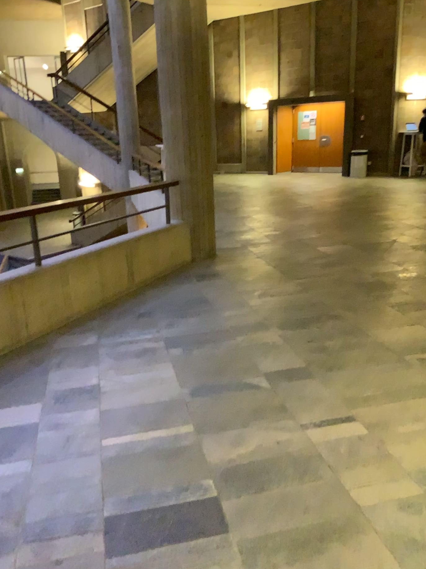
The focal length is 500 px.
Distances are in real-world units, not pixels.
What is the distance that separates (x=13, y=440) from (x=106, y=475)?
0.59 m

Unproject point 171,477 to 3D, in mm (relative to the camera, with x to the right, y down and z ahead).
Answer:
(-175, 820, 2127)

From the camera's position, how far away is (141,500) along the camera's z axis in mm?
1998

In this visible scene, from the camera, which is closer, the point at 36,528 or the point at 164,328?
the point at 36,528

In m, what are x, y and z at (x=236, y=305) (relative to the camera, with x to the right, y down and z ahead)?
(0.20, 0.17, 4.13)

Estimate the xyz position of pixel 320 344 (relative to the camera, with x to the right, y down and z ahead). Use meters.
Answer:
(0.73, 0.41, 3.35)

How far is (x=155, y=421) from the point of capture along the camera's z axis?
2.54 metres

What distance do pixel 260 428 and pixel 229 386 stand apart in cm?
45

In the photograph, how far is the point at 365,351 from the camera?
322cm

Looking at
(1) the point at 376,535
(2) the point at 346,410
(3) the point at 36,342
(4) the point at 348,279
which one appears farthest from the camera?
(4) the point at 348,279

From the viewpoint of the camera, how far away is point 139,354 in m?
3.32

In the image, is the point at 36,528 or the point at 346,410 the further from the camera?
the point at 346,410

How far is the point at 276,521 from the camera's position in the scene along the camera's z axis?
6.15 feet

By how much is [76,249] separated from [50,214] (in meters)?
0.42

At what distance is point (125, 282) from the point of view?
456cm

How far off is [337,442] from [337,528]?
52 centimetres

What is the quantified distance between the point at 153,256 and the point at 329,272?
5.77 ft

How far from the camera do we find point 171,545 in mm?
1780

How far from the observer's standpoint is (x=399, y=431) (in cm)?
237

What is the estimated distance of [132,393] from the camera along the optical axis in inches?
111

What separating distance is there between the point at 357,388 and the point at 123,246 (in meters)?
2.55

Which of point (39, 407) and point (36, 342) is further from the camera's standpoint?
point (36, 342)

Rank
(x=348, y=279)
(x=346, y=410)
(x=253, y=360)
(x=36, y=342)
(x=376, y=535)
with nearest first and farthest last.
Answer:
(x=376, y=535)
(x=346, y=410)
(x=253, y=360)
(x=36, y=342)
(x=348, y=279)
